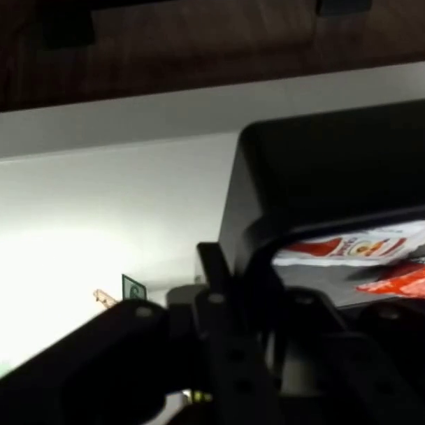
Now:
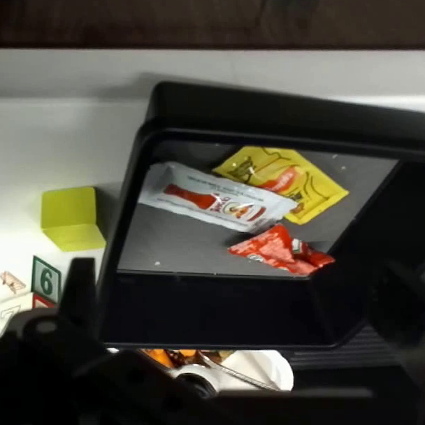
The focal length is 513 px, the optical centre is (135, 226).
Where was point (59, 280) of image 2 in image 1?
[144, 295]
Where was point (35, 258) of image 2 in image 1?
[124, 276]
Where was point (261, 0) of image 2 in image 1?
[312, 22]
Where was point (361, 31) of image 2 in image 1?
[414, 40]
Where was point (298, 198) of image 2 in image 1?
moved
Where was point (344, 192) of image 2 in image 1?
moved
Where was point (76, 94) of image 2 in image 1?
[151, 136]
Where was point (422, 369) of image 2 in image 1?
on the gripper
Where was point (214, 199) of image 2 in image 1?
moved
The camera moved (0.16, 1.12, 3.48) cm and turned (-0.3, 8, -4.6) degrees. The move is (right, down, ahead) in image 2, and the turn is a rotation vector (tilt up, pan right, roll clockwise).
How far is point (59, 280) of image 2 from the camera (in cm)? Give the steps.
Same point in image 1: (144, 295)
Lens distortion: small
Without the rotation = (144, 295) rotated by (0.3, -8, 4.6) degrees = (67, 290)
Disparity in y = 290 - 280 = 10 px
Pixels from centre = 290 - 226 = 64 px
Depth = (focal length × move down - pixels from centre × move ahead) / disparity = (513 × 1.12 - 64 × 3.48) / 10 = (574.56 - 222.72) / 10 = 351.84 / 10 = 35.2 cm
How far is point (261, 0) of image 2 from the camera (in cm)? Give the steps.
Same point in image 1: (312, 22)
Lens distortion: small
Without the rotation = (312, 22) rotated by (0.3, -8, 4.6) degrees = (250, 38)
Disparity in y = 38 - 0 = 38 px
Pixels from centre = 38 - 226 = -188 px
Depth = (focal length × move down - pixels from centre × move ahead) / disparity = (513 × 1.12 - (-188) × 3.48) / 38 = (574.56 - (-654.24)) / 38 = 1228.8 / 38 = 32.3 cm
